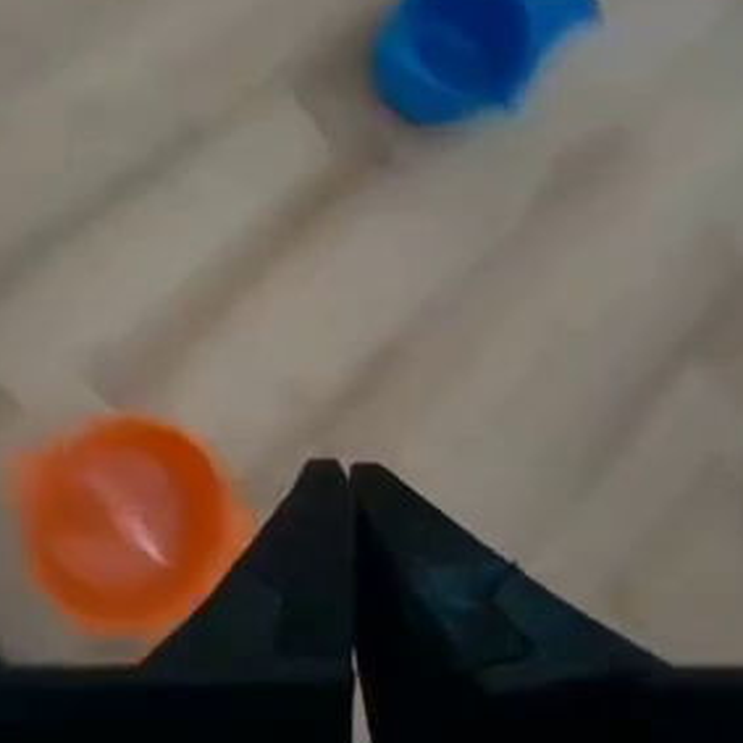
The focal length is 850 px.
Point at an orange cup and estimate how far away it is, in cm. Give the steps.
Position in the image: (122, 518)
Opposite edges: (44, 586), (208, 455)
Apparent size = √((208 − 44)² + (586 − 455)²) = 210 px
True size ≈ 8.4 cm
Distance from the camera = focal length × true size ÷ apparent size = 850 × 8.4 ÷ 210 = 34.0 cm
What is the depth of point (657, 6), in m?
0.532
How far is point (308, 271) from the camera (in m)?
0.434
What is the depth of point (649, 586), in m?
0.480
